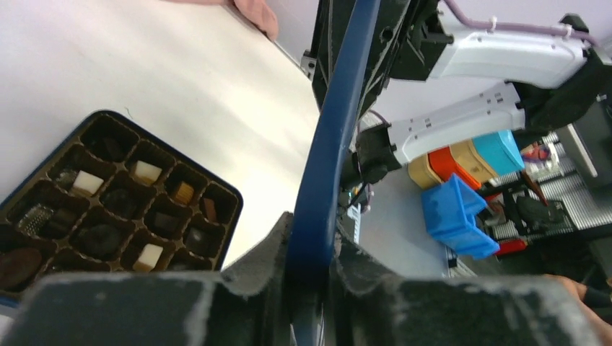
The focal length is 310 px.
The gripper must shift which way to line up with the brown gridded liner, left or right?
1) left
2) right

1) left

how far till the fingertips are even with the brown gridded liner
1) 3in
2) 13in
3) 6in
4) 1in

1) 3in

